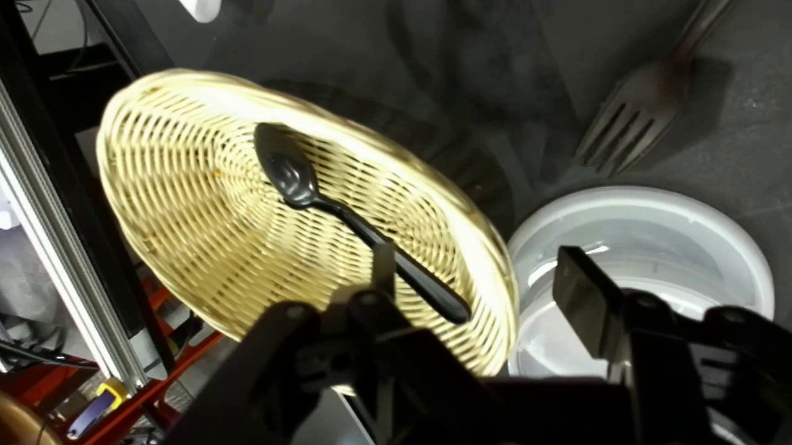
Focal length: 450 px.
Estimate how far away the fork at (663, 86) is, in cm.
16.1
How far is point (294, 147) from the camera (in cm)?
25.3
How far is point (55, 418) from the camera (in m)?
1.38
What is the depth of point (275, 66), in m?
0.24
